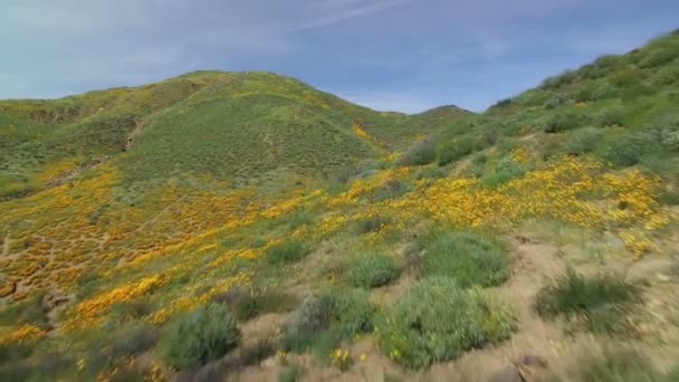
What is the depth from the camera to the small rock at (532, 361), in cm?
383.8
